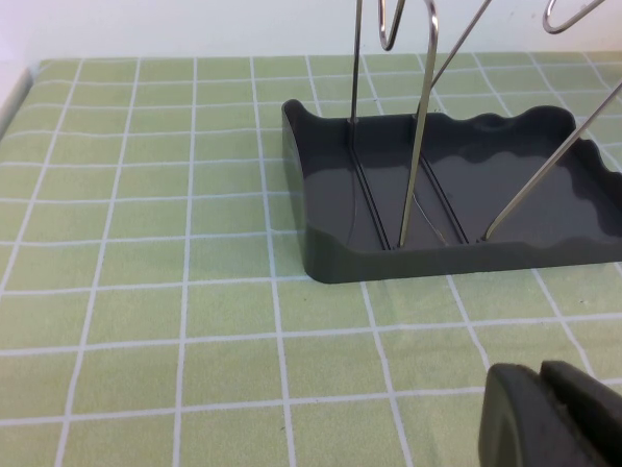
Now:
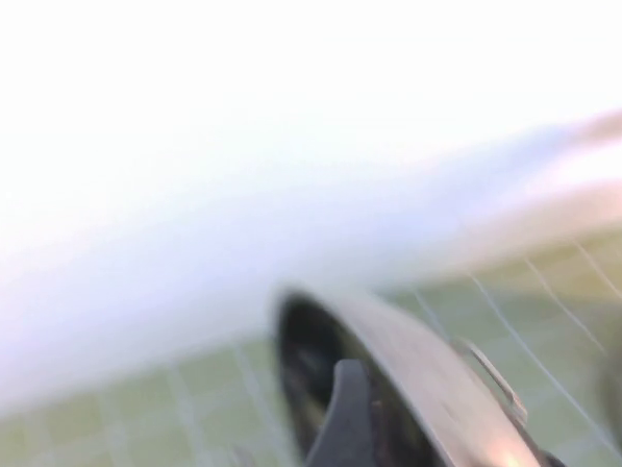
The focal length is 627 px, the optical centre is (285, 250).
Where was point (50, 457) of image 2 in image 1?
[189, 87]
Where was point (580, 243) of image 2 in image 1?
out of view
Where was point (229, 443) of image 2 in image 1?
[334, 104]
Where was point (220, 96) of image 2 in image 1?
out of view
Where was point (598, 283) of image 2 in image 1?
out of view
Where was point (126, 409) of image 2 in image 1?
[255, 75]
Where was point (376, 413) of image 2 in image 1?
on the gripper
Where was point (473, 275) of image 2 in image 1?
[586, 54]
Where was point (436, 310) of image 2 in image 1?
[543, 66]
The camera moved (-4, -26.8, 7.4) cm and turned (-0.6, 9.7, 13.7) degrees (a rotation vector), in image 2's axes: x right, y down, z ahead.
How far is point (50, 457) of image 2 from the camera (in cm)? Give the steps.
Same point in image 1: (189, 87)
Lens distortion: small
Corrected for the turn = (189, 87) rotated by (0.6, -9.7, -13.7) degrees = (38, 114)
Parallax in y = 114 - 457 = -343 px
Pixels from centre = 114 - 250 = -136 px
Depth = (focal length * move down - pixels from centre * move ahead) / parallax = (627 * (-26.8) - (-136) * 7.4) / (-343) = (-16803.6 - (-1006.4)) / (-343) = -15797.2 / (-343) = 46.1 cm
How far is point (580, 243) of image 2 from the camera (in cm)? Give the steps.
Same point in image 1: out of view, so can't triangulate
Depth: about 58.9 cm
